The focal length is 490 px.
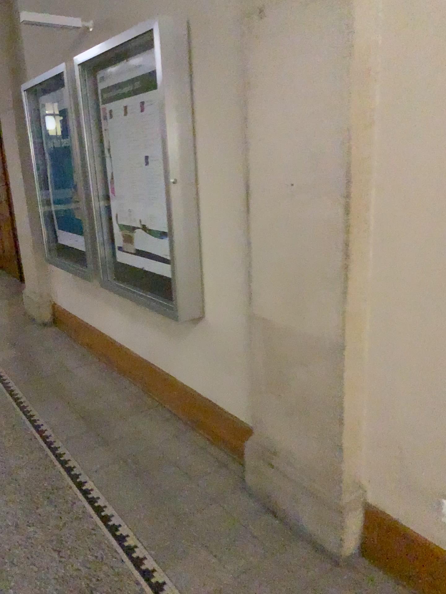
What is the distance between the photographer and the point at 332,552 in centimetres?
198

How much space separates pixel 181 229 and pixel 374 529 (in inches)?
62.6

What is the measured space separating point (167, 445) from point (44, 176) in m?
2.74

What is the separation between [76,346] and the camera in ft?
14.3

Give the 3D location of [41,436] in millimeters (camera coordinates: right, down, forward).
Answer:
(-1060, 859, 2898)

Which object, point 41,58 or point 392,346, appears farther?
point 41,58

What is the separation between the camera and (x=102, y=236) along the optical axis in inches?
132

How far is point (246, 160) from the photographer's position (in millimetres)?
2166

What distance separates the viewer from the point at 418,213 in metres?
1.55

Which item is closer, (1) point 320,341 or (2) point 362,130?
(2) point 362,130

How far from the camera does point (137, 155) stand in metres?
2.87

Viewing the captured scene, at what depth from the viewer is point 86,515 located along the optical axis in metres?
2.24

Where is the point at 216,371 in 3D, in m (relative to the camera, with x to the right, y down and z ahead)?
(-0.03, 0.45, 2.73)

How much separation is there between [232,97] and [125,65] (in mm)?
946

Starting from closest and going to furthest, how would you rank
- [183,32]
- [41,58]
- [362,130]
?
[362,130] → [183,32] → [41,58]

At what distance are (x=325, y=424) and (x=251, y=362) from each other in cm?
48

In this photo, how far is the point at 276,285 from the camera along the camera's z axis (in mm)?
1985

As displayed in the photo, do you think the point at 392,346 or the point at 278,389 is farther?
the point at 278,389

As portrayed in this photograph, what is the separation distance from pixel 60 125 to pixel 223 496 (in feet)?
9.79

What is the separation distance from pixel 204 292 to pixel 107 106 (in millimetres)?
1334

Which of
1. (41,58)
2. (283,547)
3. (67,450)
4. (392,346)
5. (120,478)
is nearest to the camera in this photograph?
(392,346)

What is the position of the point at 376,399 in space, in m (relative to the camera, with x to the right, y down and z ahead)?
(0.57, 0.40, 1.83)

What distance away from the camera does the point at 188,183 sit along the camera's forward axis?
98.0 inches
